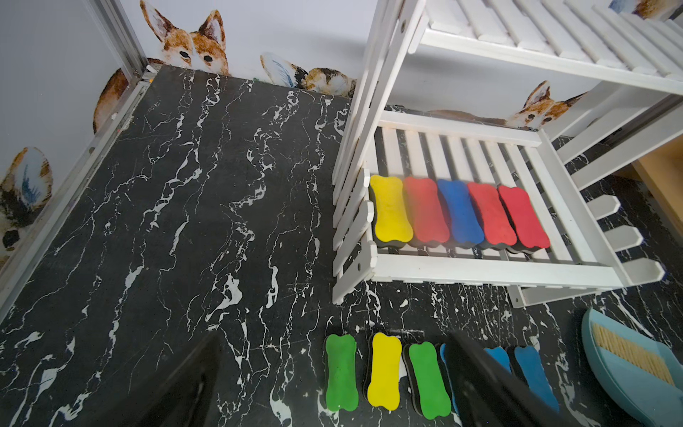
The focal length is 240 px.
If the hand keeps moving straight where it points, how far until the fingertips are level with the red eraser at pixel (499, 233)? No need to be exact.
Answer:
14 centimeters.
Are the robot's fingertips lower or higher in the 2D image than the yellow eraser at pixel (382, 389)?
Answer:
Higher.
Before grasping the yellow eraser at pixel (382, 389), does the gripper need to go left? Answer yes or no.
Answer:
No.
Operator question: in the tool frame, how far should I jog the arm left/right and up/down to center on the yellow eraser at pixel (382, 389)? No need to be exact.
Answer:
Right: 6 centimeters, then down: 21 centimeters.
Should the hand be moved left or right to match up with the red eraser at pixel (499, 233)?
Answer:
Right.
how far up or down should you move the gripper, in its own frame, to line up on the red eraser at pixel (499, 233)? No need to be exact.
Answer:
Down: 4 centimeters.
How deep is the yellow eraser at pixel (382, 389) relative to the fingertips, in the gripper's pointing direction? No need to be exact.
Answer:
10 centimeters.
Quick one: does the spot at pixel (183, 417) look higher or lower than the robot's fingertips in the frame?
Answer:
Lower.
